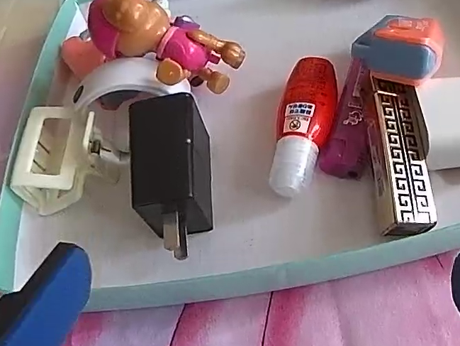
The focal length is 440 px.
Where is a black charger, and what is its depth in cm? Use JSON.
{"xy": [171, 168], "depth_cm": 17.0}
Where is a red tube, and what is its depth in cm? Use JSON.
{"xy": [303, 119], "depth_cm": 19.9}
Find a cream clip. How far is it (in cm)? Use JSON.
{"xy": [49, 165], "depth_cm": 19.8}
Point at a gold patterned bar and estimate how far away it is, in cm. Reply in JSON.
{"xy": [403, 161], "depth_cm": 17.8}
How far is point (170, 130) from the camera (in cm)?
17.9
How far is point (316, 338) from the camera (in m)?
0.15
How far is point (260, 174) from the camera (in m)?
0.21
